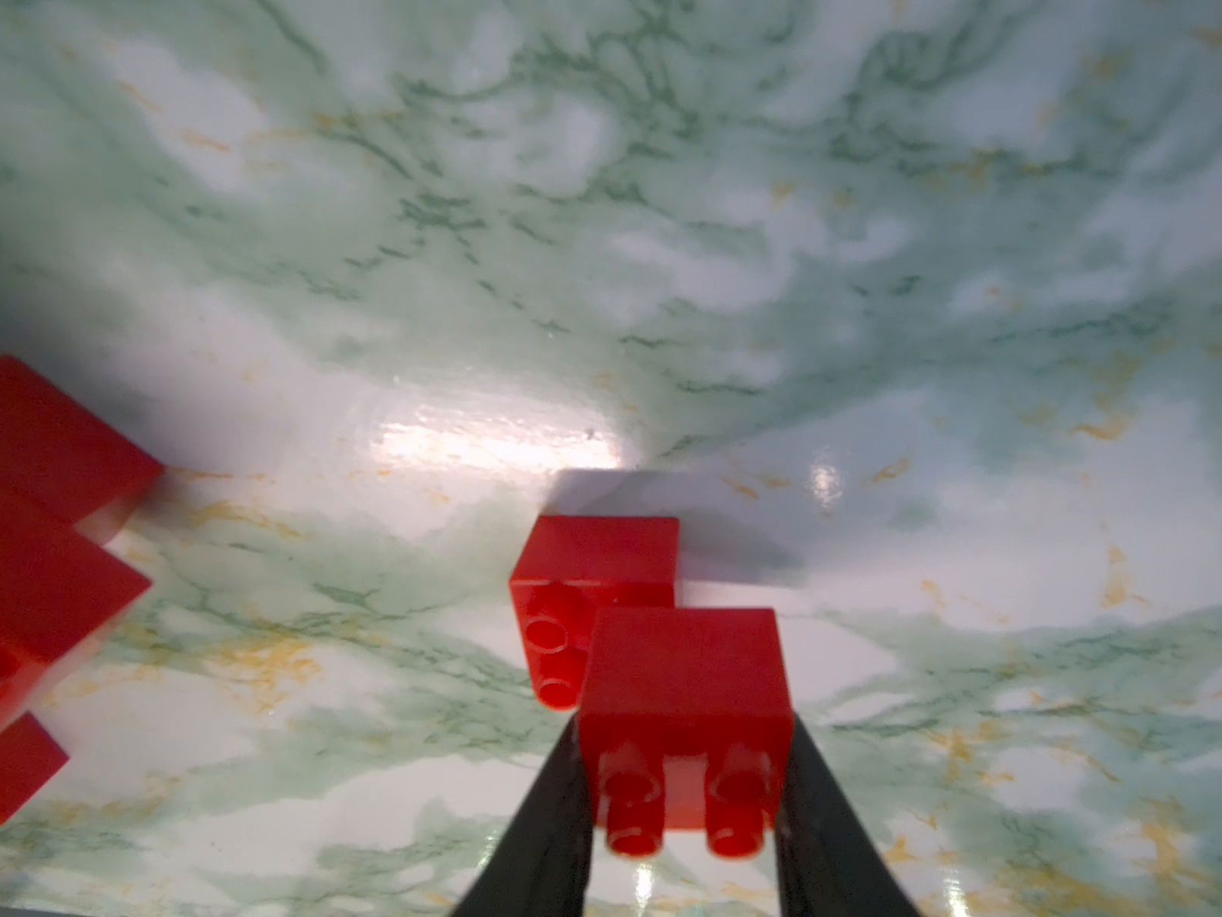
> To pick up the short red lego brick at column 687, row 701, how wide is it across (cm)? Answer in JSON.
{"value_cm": 3.0}
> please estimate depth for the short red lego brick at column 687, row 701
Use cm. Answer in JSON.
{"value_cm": 7.3}
